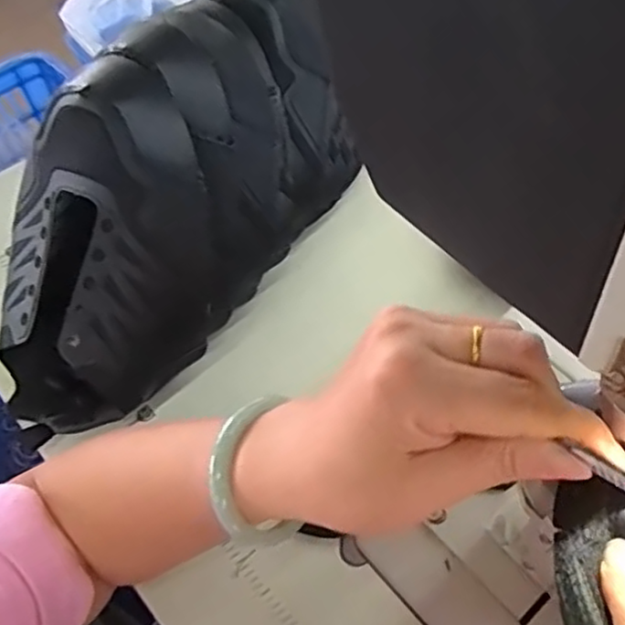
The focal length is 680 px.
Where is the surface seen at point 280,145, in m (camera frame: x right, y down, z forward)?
(-0.022, -0.114, 0.469)

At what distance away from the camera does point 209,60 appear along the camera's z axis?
444 mm

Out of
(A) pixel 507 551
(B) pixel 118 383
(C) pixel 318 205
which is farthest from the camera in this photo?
(C) pixel 318 205

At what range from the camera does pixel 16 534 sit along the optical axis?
1.072 feet

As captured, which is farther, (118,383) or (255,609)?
(118,383)

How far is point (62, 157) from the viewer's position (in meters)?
0.42

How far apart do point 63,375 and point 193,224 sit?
0.510 ft

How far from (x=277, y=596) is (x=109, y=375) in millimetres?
171

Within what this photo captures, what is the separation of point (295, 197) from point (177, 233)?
124 millimetres

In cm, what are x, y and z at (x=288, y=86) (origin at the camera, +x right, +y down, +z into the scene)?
(-1.7, -16.0, 48.3)

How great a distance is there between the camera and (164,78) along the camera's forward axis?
16.38 inches

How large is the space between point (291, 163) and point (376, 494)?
30.8 cm

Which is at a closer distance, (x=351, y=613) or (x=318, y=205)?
(x=351, y=613)

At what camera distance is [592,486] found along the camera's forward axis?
0.766ft

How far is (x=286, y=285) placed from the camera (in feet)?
1.76

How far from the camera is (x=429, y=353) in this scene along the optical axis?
8.57 inches

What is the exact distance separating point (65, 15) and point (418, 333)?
0.91 meters

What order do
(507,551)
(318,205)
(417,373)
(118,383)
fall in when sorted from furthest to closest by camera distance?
(318,205) > (118,383) > (507,551) > (417,373)

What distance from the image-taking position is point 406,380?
212 mm

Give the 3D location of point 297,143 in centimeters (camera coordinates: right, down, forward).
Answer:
(-1.0, -12.1, 48.7)

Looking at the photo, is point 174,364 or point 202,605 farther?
point 174,364

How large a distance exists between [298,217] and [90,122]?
16.3 cm

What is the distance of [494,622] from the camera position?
378mm
